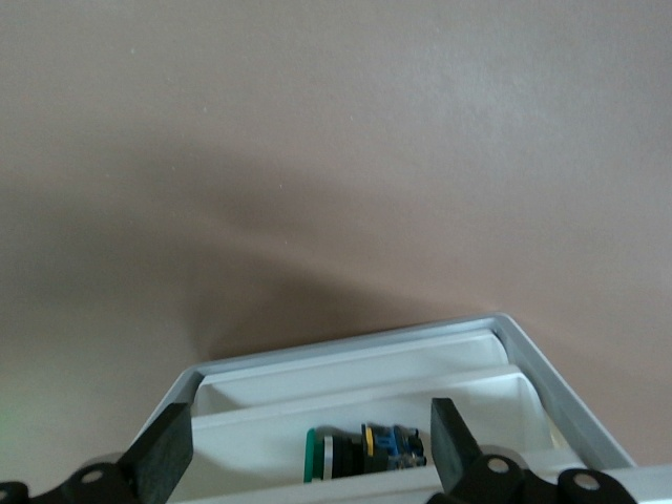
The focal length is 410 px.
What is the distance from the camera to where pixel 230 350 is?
366 millimetres

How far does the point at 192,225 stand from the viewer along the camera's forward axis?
1.086 feet

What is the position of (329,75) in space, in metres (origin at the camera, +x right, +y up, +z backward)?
(-0.007, 0.130, -0.289)

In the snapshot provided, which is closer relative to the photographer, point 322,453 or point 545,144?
point 322,453

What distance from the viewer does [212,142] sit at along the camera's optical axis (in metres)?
0.31

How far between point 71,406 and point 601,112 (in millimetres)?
527

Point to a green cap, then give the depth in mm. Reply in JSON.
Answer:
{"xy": [362, 450], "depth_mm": 257}

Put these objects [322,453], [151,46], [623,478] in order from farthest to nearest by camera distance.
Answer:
[151,46], [322,453], [623,478]

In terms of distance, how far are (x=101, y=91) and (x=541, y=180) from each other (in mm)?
335

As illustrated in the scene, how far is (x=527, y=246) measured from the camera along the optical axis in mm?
318

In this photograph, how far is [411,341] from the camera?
333 millimetres

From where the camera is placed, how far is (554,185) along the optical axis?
302 mm

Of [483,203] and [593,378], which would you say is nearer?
[483,203]

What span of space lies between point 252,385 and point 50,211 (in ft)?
0.73

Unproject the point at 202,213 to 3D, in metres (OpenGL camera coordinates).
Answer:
(-0.110, 0.035, -0.327)

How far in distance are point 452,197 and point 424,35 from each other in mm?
116

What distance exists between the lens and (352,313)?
34.6 centimetres

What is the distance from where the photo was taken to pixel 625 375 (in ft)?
1.14
